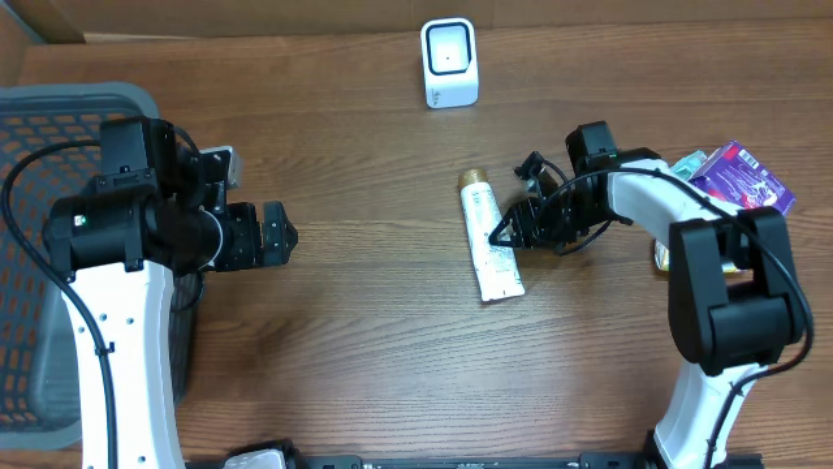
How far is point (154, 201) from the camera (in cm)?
44.2
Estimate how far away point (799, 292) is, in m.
0.492
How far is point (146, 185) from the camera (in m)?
0.444
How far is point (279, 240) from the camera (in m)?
0.610
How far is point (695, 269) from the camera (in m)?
0.492
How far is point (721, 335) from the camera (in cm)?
49.1
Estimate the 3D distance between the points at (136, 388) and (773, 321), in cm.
49.5
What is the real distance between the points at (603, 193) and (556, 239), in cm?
14.5
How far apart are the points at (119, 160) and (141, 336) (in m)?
0.163
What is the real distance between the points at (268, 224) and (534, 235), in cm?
37.1
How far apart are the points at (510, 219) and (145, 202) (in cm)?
53.8
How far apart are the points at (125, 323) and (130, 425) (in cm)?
6.8
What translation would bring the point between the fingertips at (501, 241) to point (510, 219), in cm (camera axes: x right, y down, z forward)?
0.5, -3.3, -5.8
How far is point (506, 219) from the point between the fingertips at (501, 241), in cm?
6.7
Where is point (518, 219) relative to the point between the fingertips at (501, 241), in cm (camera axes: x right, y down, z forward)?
1.2, -3.2, -8.2
